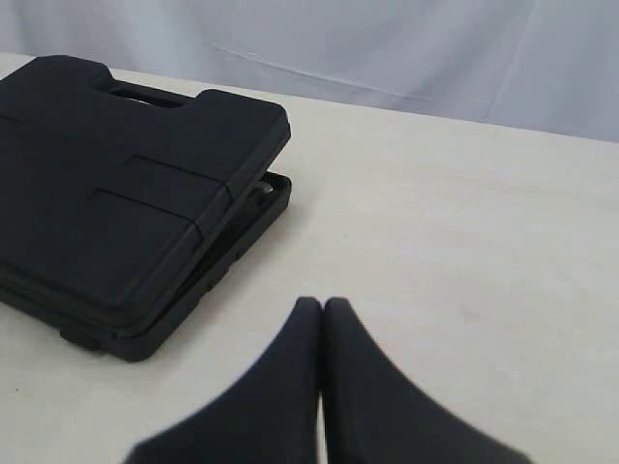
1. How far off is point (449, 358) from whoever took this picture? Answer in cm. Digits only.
32.1
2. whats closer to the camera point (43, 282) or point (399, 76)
point (43, 282)
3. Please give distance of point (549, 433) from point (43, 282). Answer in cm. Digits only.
31.1
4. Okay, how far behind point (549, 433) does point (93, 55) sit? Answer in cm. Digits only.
70.8
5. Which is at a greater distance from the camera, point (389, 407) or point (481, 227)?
point (481, 227)
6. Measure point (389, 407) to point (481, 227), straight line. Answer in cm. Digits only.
40.8
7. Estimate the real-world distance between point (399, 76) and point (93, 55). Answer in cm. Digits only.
65.9
